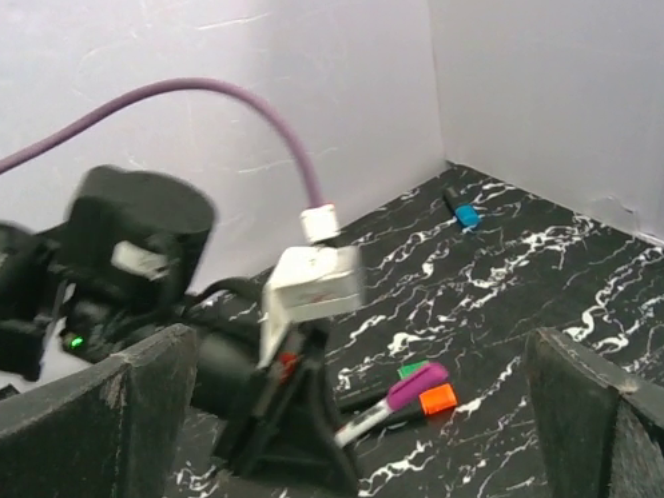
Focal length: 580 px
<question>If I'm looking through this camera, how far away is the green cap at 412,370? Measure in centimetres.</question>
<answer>About 62.4cm.</answer>
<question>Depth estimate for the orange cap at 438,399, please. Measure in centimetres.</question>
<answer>About 57.6cm.</answer>
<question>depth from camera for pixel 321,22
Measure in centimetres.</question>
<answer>About 79.3cm.</answer>
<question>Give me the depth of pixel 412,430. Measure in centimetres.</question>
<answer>About 57.0cm.</answer>
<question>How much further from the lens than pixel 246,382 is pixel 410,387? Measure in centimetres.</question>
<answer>About 26.0cm.</answer>
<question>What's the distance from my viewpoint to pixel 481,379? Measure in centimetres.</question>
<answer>About 60.3cm.</answer>
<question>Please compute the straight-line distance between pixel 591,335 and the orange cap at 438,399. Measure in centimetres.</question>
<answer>About 19.4cm.</answer>
